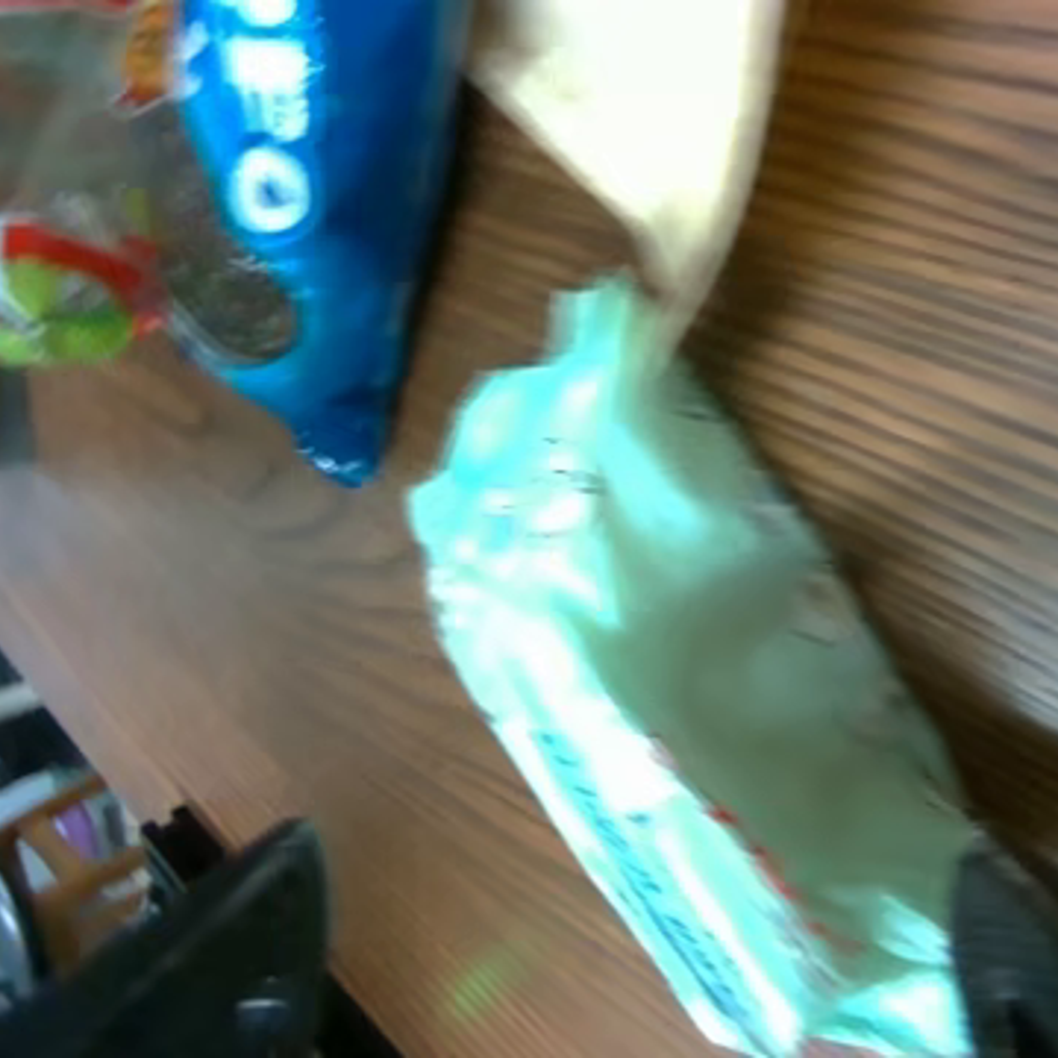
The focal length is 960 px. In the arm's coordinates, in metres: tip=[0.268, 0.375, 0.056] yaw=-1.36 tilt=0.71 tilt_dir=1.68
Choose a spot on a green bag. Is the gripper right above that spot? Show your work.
Green bag: pixel (706, 718)
Spot straight below the gripper: (878, 678)
Gap right in the picture ≈ -0.012 m
Gap up in the picture ≈ 0.000 m
Picture right, in the arm's axes = (cos(yaw), sin(yaw)) = (cos(-1.36), sin(-1.36)) = (0.209, -0.978)
Picture up, in the arm's axes = (-sin(yaw), cos(yaw)) = (0.978, 0.209)
Move = gap right × picture right + gap up × picture up = -0.012 × (0.209, -0.978) + 0.000 × (0.978, 0.209) = (-0.003, 0.012) m
Target = tip + move = (0.268, 0.375) + (-0.003, 0.012) = (0.265, 0.387) m
Distance to move = √((-0.003)² + 0.012²) = 0.012 m
Lined up (within 0.02 m)? 0.012 < 0.02, so yes
